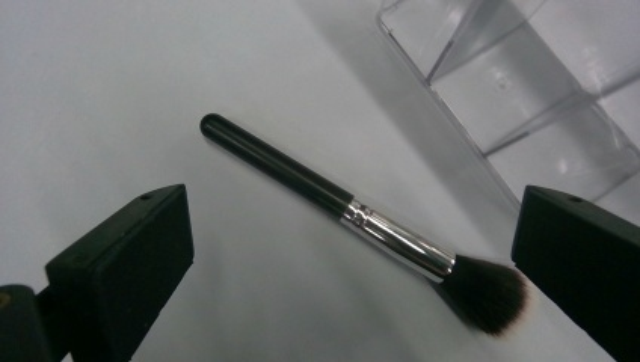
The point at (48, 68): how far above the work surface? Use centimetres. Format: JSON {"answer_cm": 0.0}
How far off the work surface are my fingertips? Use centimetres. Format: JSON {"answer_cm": 3.1}
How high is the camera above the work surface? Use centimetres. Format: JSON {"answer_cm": 14.4}
